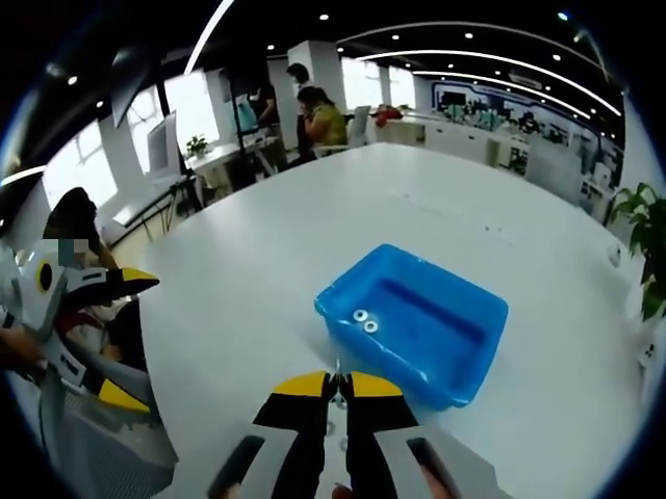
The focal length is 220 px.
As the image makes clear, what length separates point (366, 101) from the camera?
439.4 cm

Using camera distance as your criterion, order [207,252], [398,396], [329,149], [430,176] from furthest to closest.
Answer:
[329,149] > [430,176] > [207,252] > [398,396]

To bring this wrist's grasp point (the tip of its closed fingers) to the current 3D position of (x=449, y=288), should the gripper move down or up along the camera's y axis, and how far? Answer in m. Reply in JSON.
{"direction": "up", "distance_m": 0.037}

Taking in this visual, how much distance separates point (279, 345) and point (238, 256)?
0.206 m

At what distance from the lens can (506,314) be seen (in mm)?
162

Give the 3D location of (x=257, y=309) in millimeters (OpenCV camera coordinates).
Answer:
(-103, 58, 275)

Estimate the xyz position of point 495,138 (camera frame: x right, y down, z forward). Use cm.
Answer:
(176.6, -140.4, 164.0)

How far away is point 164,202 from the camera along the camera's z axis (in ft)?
9.140

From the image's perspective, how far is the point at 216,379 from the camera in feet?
0.656

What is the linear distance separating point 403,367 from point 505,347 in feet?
0.478

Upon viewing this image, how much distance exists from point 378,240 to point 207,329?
295 millimetres

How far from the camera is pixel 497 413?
0.135 metres

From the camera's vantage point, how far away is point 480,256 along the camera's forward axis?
0.998 ft

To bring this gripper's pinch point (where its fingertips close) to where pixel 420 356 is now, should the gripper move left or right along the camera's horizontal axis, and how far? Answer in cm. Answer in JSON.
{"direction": "right", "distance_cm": 8.3}

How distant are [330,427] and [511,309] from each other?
0.263 metres

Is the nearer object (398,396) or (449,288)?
(398,396)

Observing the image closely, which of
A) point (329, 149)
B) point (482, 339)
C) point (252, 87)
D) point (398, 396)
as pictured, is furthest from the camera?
point (329, 149)

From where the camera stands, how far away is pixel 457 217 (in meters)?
0.393

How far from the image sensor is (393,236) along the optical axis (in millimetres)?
364

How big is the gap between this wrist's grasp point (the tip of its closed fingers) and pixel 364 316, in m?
0.121

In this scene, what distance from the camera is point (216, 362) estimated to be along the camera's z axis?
0.713 feet

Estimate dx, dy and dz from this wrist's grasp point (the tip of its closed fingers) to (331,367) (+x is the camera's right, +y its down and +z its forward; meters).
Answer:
(-0.008, 0.042, 0.082)

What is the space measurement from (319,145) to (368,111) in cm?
51.3

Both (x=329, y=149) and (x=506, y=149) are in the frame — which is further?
(x=506, y=149)

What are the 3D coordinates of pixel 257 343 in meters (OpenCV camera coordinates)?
(-0.092, 0.091, 0.236)

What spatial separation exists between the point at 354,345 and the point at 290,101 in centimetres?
482.2

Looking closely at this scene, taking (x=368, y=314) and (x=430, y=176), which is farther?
(x=430, y=176)
